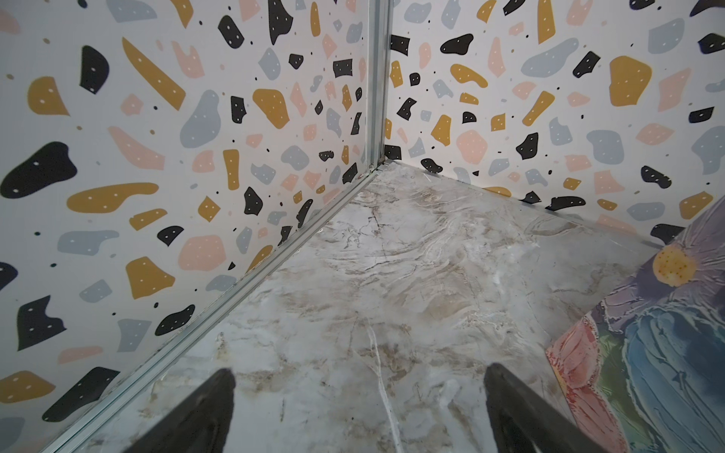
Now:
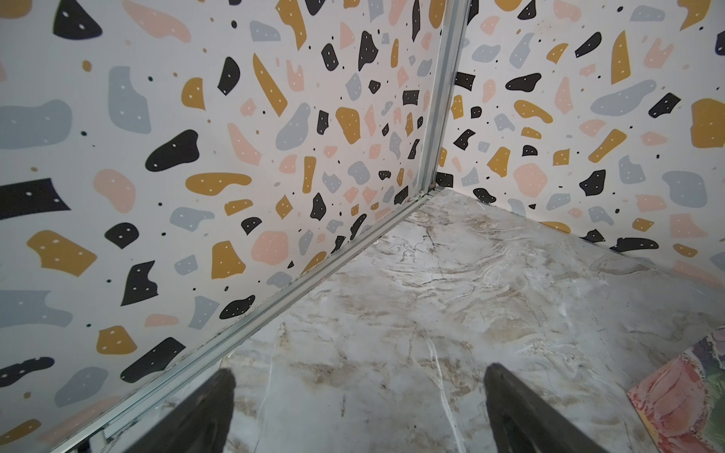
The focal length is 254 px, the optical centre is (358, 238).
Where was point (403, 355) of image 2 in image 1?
[344, 347]
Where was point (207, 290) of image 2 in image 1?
[131, 311]
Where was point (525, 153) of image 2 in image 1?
[465, 120]
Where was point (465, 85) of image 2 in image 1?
[400, 50]
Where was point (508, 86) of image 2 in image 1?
[442, 49]
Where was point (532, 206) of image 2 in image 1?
[476, 173]
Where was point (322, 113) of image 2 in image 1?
[235, 99]
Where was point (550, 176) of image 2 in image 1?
[490, 142]
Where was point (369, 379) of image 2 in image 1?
[309, 378]
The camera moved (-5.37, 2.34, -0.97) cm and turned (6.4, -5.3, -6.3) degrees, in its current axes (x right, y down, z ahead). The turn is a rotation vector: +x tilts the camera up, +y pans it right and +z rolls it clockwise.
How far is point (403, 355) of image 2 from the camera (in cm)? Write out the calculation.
In image 1: (344, 347)
Lens distortion: small, but non-square pixels can throw off triangulation
Depth by eye ≈ 27.7 cm
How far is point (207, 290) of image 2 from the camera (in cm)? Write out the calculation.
In image 1: (131, 311)
Lens distortion: small
Corrected for the turn = (131, 311) rotated by (-6.4, 5.3, 6.3) degrees = (156, 312)
Shift in x = 156 - 207 = -51 px
Pixels from centre = 156 - 358 = -202 px
Depth = (focal length · move right - pixels from centre · move ahead) / shift = (254 · (-5.37) - (-202) · (-0.97)) / (-51) = (-1363.98 - 195.94) / (-51) = -1559.92 / (-51) = 30.6 cm
